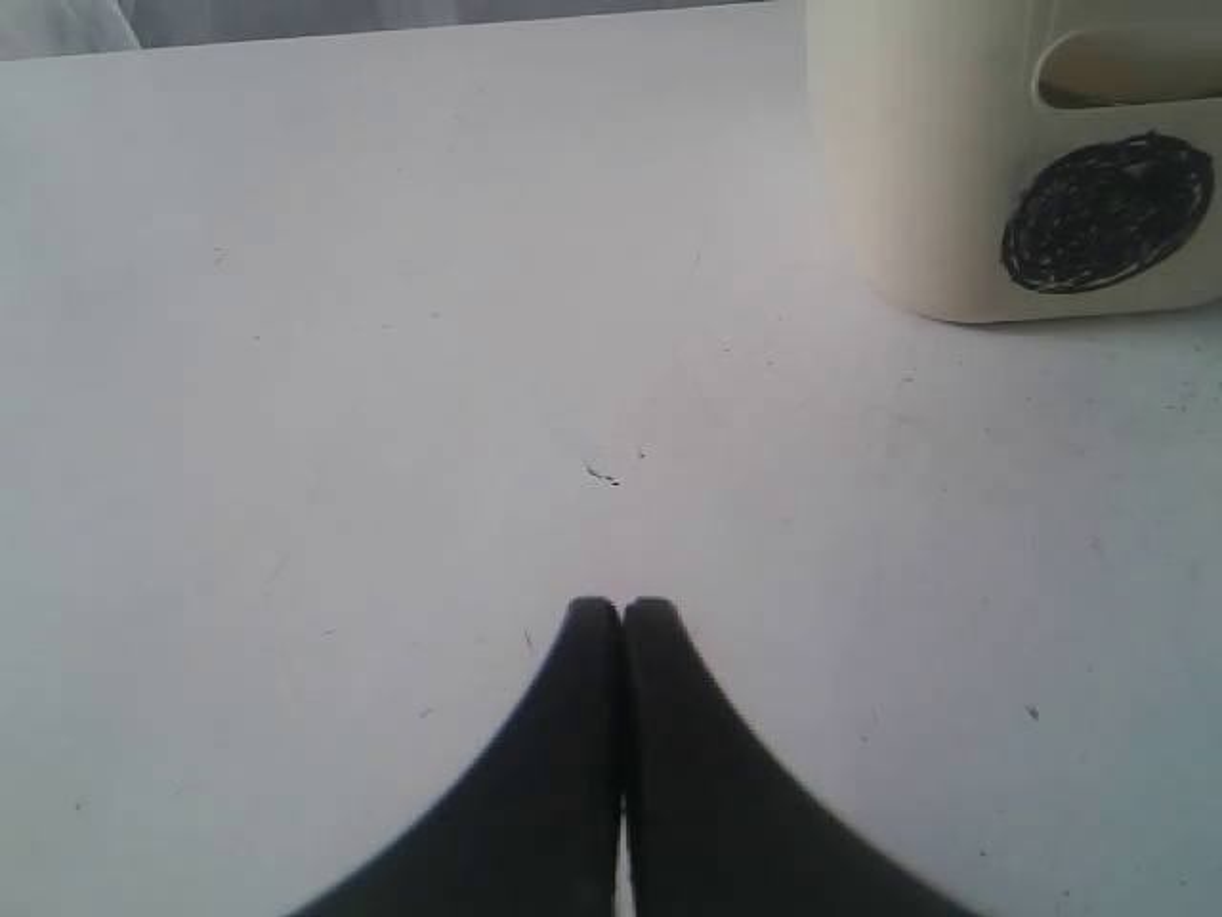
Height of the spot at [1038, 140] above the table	0.087m
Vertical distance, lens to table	0.241m
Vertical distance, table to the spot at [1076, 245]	0.044m
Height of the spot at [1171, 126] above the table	0.089m
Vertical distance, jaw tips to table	0.137m
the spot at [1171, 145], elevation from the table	0.082m
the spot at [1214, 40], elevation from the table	0.116m
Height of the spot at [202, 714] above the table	0.000m
